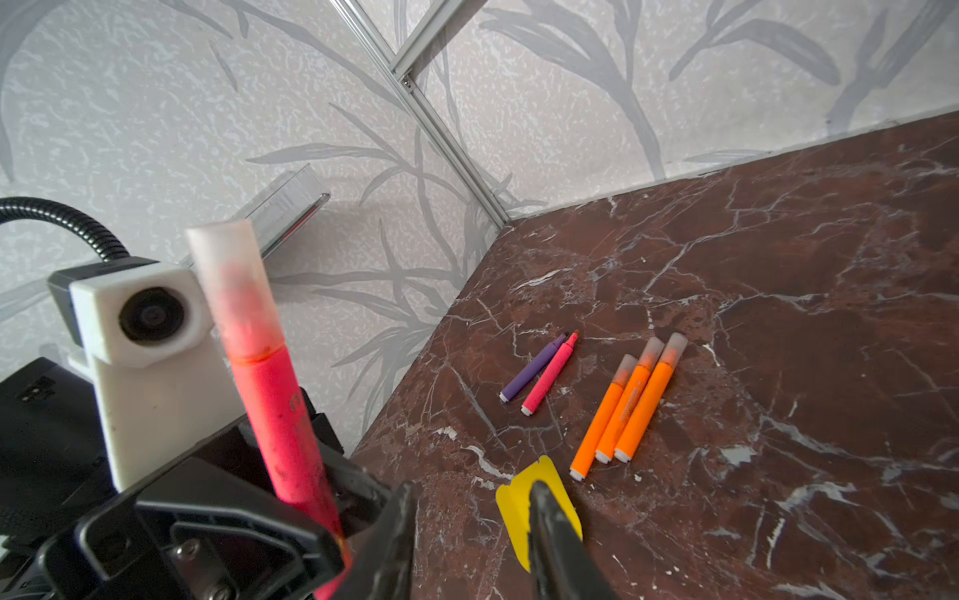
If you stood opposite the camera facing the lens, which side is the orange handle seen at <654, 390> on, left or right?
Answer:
left
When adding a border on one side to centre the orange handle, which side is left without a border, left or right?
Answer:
left
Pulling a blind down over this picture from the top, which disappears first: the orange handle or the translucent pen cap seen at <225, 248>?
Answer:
the translucent pen cap
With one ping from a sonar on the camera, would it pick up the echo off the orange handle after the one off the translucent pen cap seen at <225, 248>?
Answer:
yes
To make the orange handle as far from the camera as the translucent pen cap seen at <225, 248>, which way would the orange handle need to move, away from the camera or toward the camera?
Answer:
toward the camera
